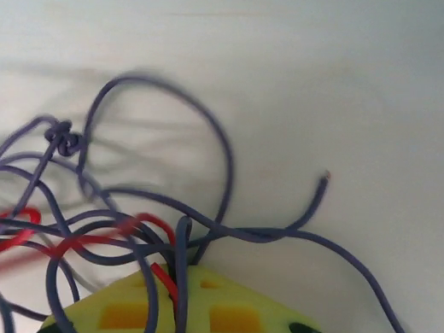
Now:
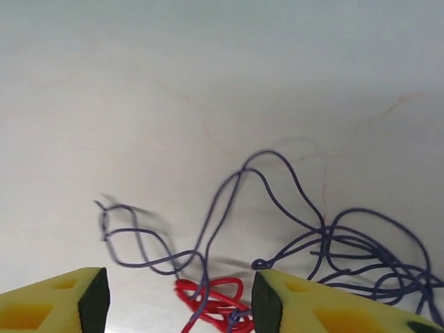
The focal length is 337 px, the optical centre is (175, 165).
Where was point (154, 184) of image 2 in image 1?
out of view
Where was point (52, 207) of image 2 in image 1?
out of view
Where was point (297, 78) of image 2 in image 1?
out of view
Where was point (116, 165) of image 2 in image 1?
out of view
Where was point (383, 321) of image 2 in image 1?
on the gripper
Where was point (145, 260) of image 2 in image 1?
out of view
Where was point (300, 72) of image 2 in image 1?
out of view
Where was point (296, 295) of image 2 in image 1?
on the gripper
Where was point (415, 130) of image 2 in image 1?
out of view
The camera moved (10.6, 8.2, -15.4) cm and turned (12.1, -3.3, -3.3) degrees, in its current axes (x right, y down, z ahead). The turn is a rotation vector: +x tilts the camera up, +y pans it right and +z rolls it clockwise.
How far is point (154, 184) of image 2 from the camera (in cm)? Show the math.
In image 1: out of view, so can't triangulate
Depth by eye ≈ 20.8 cm
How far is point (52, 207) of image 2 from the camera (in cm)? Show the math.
In image 1: out of view, so can't triangulate
Depth by eye ≈ 22.6 cm
